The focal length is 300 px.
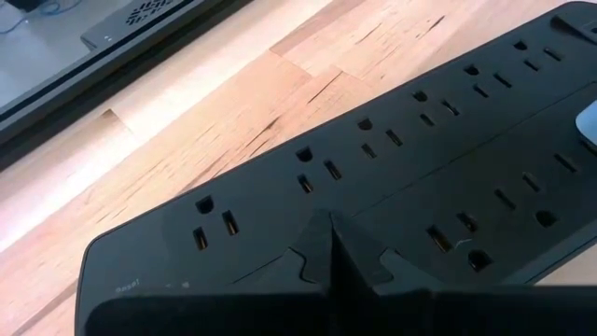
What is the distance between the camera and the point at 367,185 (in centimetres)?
12.8

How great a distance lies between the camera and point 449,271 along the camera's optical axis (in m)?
0.109

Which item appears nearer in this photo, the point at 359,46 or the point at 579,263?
the point at 579,263

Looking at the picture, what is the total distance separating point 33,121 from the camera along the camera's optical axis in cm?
18.2

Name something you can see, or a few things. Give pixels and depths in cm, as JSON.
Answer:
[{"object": "black power strip", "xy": [420, 160], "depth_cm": 13.1}]

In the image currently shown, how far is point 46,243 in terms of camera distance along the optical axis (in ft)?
0.502

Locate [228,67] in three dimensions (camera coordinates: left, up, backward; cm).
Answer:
(5.0, 7.0, -20.5)

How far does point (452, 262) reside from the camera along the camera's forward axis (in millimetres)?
110

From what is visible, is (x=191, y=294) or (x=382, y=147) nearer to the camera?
(x=191, y=294)

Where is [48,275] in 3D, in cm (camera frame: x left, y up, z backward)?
(12.2, -5.0, -14.4)

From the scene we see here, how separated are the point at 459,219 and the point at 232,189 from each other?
0.311 feet

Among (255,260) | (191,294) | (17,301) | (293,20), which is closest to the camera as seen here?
(191,294)

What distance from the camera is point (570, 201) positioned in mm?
117

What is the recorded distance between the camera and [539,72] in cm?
14.9

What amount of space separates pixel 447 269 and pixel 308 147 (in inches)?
2.98

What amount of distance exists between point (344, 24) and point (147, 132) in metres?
0.152

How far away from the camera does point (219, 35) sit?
0.223 m

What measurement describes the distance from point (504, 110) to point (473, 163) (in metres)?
0.035
